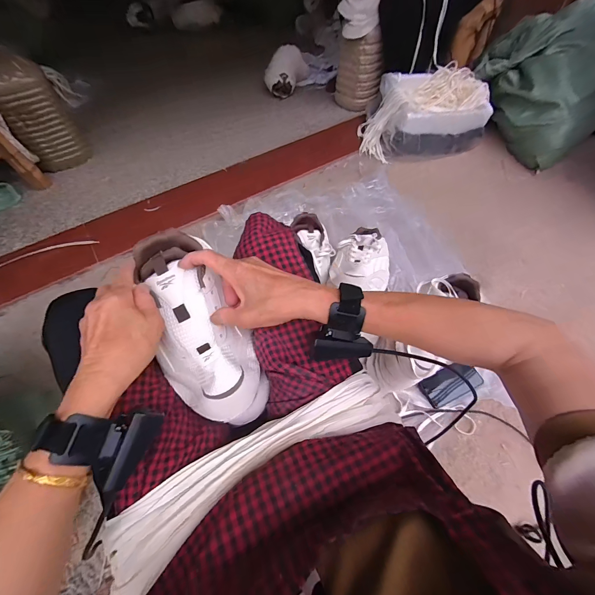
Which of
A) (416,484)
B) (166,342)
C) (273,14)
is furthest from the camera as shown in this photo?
(273,14)

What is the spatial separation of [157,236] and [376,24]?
1.227m

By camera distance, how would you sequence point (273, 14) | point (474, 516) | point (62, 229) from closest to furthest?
point (474, 516), point (62, 229), point (273, 14)

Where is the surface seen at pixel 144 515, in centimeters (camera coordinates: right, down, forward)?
(-16.0, 22.8, 31.0)

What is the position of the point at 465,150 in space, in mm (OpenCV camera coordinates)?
(626, -546, 1101)

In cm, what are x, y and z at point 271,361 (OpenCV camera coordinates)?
(-3.3, 8.2, 37.8)

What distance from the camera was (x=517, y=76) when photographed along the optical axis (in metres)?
1.052

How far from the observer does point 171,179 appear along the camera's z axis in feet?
3.571

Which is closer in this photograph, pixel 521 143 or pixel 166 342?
pixel 166 342

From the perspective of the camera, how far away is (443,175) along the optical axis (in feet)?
3.533

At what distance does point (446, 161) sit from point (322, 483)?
1.170 metres

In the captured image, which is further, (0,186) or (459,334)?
(0,186)

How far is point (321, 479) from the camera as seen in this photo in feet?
0.870

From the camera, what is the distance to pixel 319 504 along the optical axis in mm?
254

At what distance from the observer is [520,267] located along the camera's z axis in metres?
0.938

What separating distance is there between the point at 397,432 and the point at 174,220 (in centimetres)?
96.6

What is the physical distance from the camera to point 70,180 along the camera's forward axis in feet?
3.582

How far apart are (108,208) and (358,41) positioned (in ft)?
3.569

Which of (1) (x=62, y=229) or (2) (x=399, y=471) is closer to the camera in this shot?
(2) (x=399, y=471)

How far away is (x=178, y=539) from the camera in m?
0.295

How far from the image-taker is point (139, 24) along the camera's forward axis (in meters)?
2.046

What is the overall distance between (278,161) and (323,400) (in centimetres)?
106.2

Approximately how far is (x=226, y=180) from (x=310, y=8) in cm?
142.4
